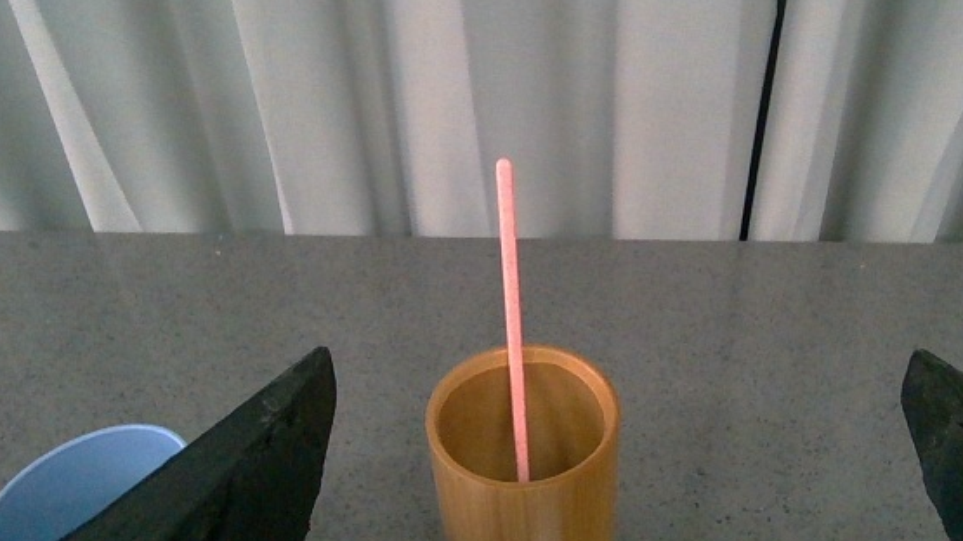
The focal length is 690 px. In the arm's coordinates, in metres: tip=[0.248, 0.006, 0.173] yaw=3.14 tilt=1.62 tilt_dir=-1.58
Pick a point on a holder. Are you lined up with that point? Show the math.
Holder: pixel (523, 508)
Where the gripper would land if lowered straight down: below the picture
Error right in the picture ≈ -0.021 m
Error up in the picture ≈ 0.101 m
Picture right, in the arm's axes = (cos(yaw), sin(yaw)) = (cos(3.14), sin(3.14)) = (-1.000, 0.002)
Picture up, in the arm's axes = (-sin(yaw), cos(yaw)) = (-0.002, -1.000)
Move = error right · picture right + error up · picture up = -0.021 · (-1.000, 0.002) + 0.101 · (-0.002, -1.000) = (0.021, -0.101) m
New position = tip + move = (0.248, 0.006) + (0.021, -0.101) = (0.269, -0.095) m
Length of the move = √(0.021² + (-0.101)²) = 0.103 m
Lined up (within 0.02 m)? 0.103 ≥ 0.02, so no
